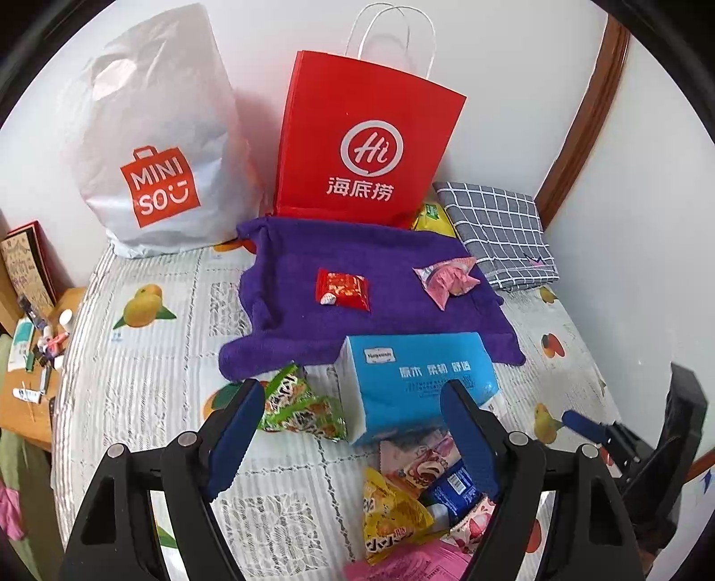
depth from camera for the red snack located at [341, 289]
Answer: 321 mm
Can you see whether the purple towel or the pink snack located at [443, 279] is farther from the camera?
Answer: the pink snack
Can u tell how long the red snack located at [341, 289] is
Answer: 62 mm
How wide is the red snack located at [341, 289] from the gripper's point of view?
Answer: 41 mm
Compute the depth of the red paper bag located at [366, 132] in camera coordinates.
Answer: 292 mm
